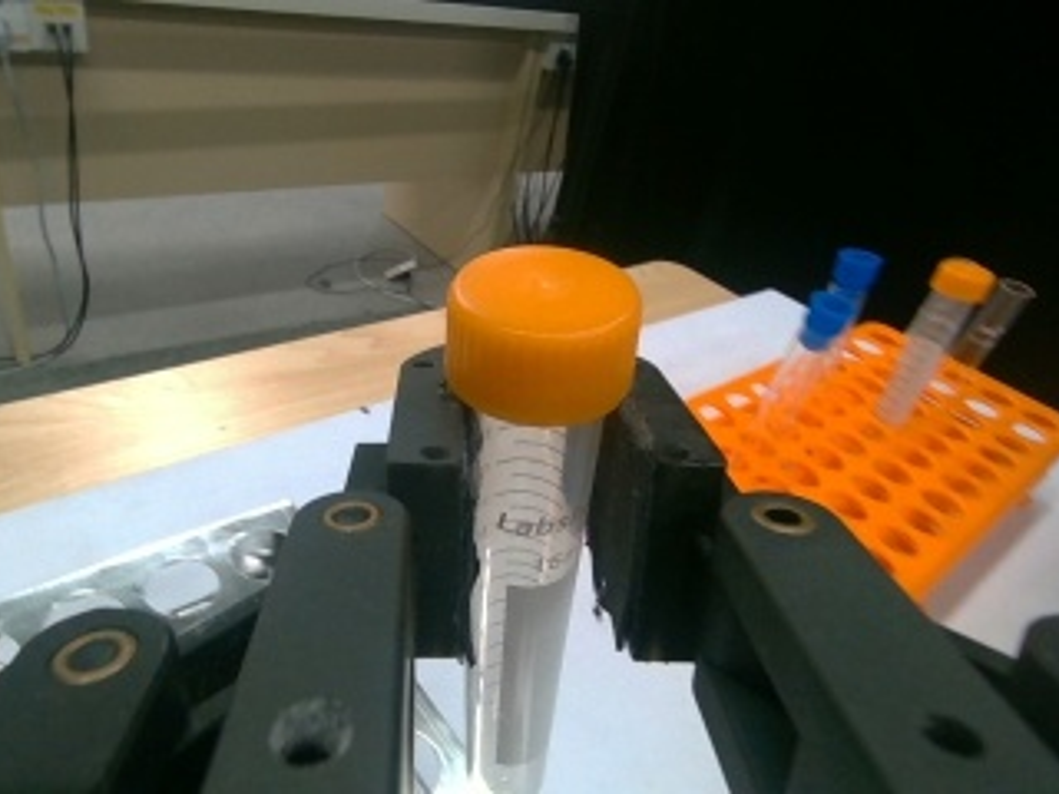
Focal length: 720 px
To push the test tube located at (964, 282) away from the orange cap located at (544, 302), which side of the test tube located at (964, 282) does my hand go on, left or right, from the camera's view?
left

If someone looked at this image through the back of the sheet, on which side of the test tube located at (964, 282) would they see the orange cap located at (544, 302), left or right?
right

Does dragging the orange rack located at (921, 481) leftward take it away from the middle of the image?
no

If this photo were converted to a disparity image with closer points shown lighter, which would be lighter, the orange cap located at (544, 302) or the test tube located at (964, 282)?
the orange cap

